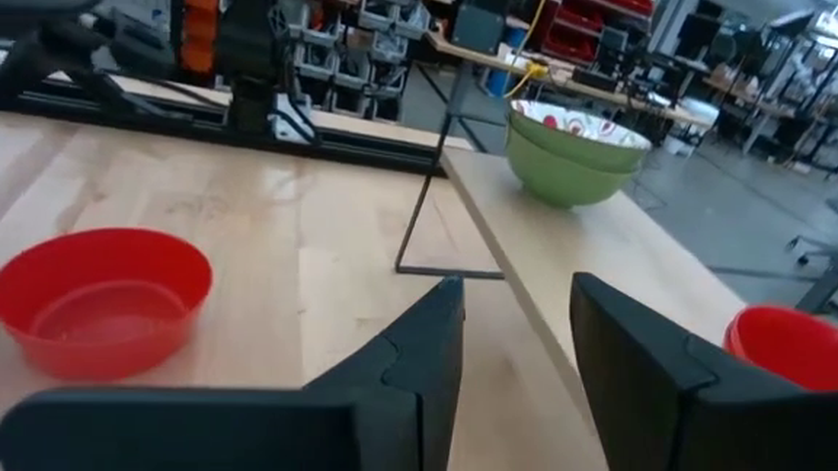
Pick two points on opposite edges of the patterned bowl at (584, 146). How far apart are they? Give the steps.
Real size ≈ 10.2 cm
Edges: (508, 113), (640, 158)
Size in pixels = √((640 − 508)² + (158 − 113)²) = 139 px
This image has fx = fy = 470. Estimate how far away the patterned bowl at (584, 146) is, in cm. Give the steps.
Distance = focal length × real size / size in pixels = 470 × 10.2 / 139 = 34.5 cm
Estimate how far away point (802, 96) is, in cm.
474.9
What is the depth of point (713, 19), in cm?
465.6
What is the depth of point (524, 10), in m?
3.37
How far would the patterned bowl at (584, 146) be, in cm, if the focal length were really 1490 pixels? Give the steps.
Distance = focal length × real size / size in pixels = 1490 × 10.2 / 139 = 109.3 cm
